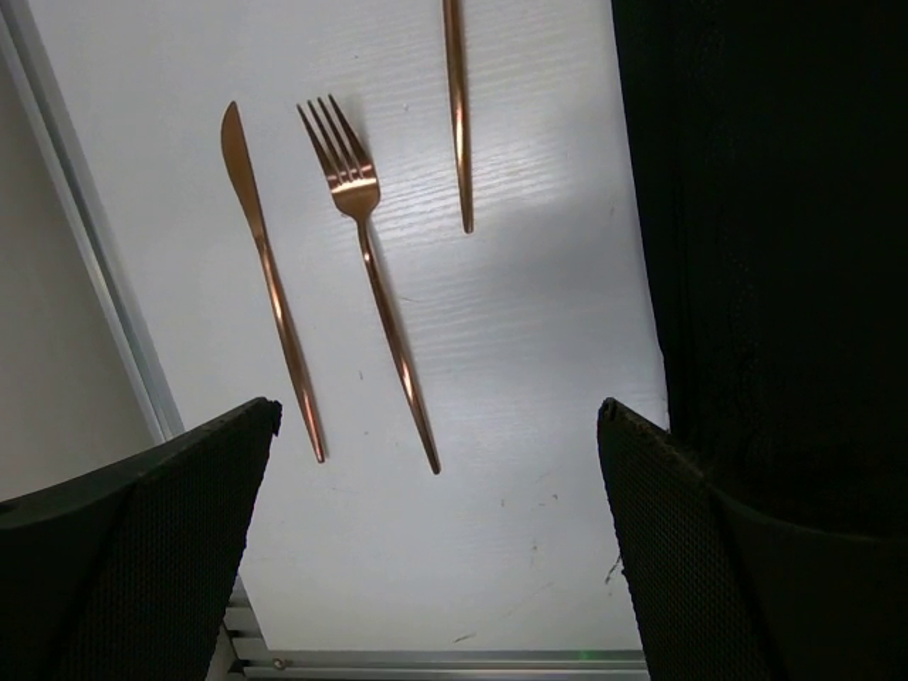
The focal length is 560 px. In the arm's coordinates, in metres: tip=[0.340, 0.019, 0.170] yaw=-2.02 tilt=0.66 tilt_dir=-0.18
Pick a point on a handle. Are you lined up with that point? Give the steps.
Handle: pixel (392, 325)
Where the gripper would land if lowered vertically: (504, 305)
Gap right in the image ≈ -0.061 m
Gap up in the image ≈ -0.013 m
Image right, in the arm's axes = (cos(yaw), sin(yaw)) = (cos(-2.02), sin(-2.02)) = (-0.434, -0.901)
Image up, in the arm's axes = (-sin(yaw), cos(yaw)) = (0.901, -0.434)
Move = gap right × image right + gap up × image up = -0.061 × (-0.434, -0.901) + (-0.013) × (0.901, -0.434) = (0.015, 0.061) m
New position = tip + move = (0.340, 0.019) + (0.015, 0.061) = (0.355, 0.080) m
Distance to move = √(0.015² + 0.061²) = 0.063 m
Lined up (within 0.02 m)? 0.063 ≥ 0.02, so no
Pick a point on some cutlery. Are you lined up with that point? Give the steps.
Cutlery: pixel (234, 149)
Where the gripper would land if lowered vertically: (504, 305)
Gap right in the image ≈ -0.150 m
Gap up in the image ≈ 0.081 m
Image right, in the arm's axes = (cos(yaw), sin(yaw)) = (cos(-2.02), sin(-2.02)) = (-0.434, -0.901)
Image up, in the arm's axes = (-sin(yaw), cos(yaw)) = (0.901, -0.434)
Move = gap right × image right + gap up × image up = -0.150 × (-0.434, -0.901) + 0.081 × (0.901, -0.434) = (0.138, 0.100) m
New position = tip + move = (0.340, 0.019) + (0.138, 0.100) = (0.478, 0.119) m
Distance to move = √(0.138² + 0.100²) = 0.170 m
Lined up (within 0.02 m)? 0.170 ≥ 0.02, so no
